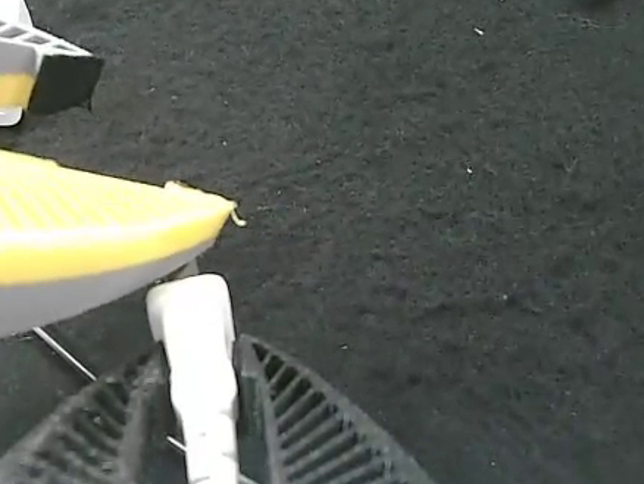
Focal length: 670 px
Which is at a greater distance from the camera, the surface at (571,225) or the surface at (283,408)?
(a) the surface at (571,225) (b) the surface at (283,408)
a

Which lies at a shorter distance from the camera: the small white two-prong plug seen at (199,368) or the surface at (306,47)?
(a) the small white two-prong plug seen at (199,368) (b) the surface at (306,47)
a

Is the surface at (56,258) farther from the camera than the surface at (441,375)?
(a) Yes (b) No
b

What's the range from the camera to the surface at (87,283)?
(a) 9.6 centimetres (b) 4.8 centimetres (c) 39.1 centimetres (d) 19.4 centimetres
a

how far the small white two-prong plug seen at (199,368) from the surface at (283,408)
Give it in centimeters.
1.7 centimetres

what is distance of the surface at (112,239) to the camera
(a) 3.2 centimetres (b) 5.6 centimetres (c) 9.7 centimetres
c

